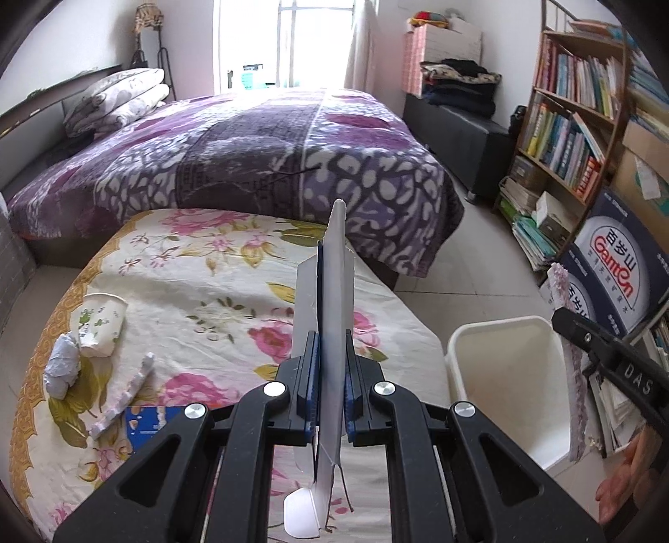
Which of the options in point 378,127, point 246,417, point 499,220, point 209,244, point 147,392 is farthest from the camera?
point 499,220

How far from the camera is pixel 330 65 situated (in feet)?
5.82

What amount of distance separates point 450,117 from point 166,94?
1.95 meters

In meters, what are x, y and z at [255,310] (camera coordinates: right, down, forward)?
(-0.089, 0.040, 0.300)

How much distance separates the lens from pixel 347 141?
19.00 inches

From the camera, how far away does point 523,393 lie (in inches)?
12.95

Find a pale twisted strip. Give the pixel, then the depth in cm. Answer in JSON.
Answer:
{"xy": [126, 392], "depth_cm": 19.3}

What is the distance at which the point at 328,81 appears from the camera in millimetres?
1892

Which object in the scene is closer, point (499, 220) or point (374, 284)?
point (374, 284)

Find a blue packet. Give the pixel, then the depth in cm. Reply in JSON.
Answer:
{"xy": [146, 425], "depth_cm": 17.2}

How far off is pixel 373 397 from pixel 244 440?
0.04 metres

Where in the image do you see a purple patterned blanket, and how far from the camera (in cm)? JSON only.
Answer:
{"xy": [251, 162], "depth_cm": 42.8}

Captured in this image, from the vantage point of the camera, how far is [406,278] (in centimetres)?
71.6

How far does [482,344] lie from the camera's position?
309 mm

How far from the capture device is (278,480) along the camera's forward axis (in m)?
0.17

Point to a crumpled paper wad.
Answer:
[62, 372]

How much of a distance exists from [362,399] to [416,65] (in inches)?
85.97

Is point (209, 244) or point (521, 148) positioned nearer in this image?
point (209, 244)

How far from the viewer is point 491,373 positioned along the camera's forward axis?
374mm

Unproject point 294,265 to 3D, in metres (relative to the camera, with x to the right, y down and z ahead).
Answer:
(-0.047, -0.015, 0.353)

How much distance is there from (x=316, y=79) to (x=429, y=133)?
1.25m

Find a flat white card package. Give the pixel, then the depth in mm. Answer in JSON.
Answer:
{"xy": [334, 300], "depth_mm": 111}

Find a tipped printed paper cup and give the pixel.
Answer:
[98, 326]
